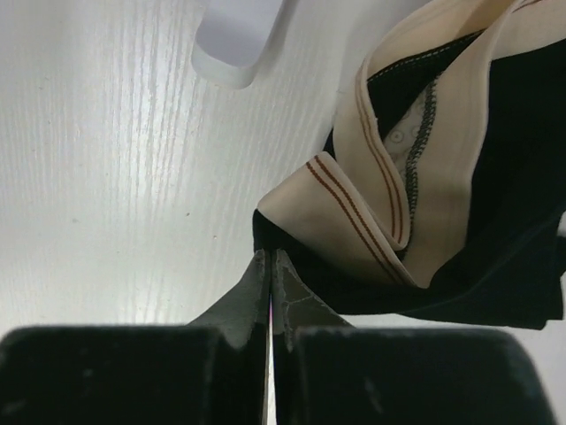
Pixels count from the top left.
Taking point (464,89) as the closer one, how much farther is point (244,119)?
Point (244,119) sits 3.7 cm further back.
Work out how far point (524,318) is from the camera's viewpoint.
Point (524,318) sits about 21.3 cm away.
Say the depth of point (176,275).
23.9 cm.
which is deeper point (256,54) or point (0,228)
Point (0,228) is deeper.
distance from camera to point (204,164)?
Depth: 20.8 cm.
Between point (0,228) and point (256,54), what's the distance?
It comes to 19.2 cm.
Using depth, how far is point (464,89) from point (204,164)?
Approximately 13.0 cm.
Tell me how far it is between point (244,119) and point (176,275).
Around 10.8 cm, point to point.
